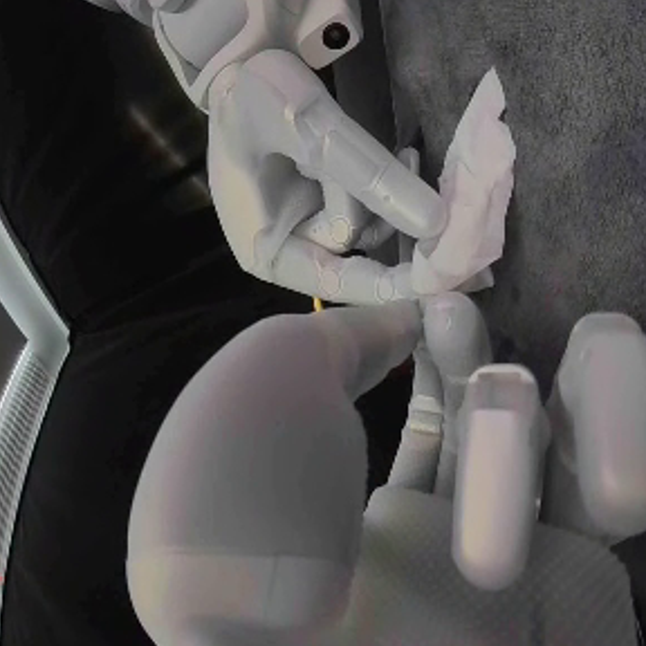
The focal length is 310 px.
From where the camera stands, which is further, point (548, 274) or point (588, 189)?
point (548, 274)

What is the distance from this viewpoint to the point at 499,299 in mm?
152

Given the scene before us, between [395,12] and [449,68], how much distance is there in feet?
0.294

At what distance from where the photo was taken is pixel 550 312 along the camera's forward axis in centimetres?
10.9

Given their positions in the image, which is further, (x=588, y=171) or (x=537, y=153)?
(x=537, y=153)

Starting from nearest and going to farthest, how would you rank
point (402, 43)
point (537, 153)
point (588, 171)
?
point (588, 171) < point (537, 153) < point (402, 43)

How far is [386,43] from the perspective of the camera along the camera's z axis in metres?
0.223

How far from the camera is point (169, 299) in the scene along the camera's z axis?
3.961ft

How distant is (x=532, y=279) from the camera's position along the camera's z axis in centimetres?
11.8

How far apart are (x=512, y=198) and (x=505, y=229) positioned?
0.015m

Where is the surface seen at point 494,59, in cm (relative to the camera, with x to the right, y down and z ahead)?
(7.4, -10.0, 10.6)

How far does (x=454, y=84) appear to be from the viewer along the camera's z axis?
145mm

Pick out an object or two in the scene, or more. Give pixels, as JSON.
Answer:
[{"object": "folded white sheet face mask", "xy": [481, 180]}]

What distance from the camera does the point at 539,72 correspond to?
0.083m

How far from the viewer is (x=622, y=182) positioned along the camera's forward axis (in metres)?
0.060

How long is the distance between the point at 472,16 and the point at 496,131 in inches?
2.02

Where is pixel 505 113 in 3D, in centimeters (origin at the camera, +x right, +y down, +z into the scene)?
(8.0, -7.9, 11.0)

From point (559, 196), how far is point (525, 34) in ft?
0.181
